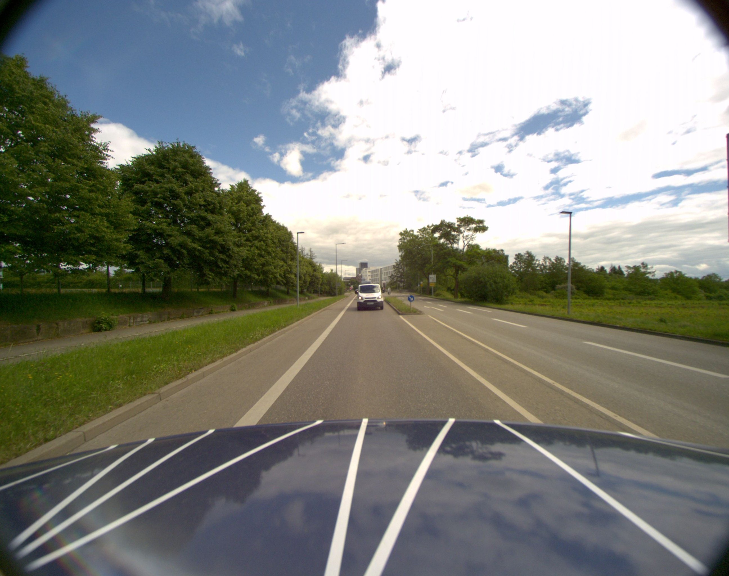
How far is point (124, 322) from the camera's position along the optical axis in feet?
43.2

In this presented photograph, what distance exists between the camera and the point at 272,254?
26113mm

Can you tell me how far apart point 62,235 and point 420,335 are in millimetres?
12724

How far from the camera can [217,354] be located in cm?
629

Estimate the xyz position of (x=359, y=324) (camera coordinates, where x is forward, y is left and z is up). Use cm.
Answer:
(1219, 32, -160)

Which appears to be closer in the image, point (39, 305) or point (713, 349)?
point (713, 349)

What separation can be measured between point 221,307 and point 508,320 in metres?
21.4

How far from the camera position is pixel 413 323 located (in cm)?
1141

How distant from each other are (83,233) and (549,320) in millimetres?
20028

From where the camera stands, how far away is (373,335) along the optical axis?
8.80 meters

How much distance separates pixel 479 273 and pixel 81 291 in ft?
95.6

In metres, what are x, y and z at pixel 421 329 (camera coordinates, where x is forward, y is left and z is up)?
(9.89, -2.13, -1.48)

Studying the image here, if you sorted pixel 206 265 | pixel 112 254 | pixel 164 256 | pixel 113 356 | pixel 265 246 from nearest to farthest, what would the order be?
pixel 113 356 < pixel 112 254 < pixel 164 256 < pixel 206 265 < pixel 265 246

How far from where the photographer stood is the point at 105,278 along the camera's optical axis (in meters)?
15.6

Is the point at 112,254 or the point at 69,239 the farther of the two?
the point at 112,254

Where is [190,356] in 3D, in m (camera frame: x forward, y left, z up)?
(5.90, 4.04, -1.51)

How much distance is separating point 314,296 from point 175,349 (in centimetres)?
5182

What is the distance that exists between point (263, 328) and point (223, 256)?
33.6 ft

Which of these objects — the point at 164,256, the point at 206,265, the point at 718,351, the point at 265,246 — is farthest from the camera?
the point at 265,246

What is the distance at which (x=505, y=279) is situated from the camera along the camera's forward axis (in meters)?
22.7

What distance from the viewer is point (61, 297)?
1270 centimetres

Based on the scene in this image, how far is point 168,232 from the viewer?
48.0 feet

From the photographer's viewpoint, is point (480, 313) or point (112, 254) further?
point (480, 313)
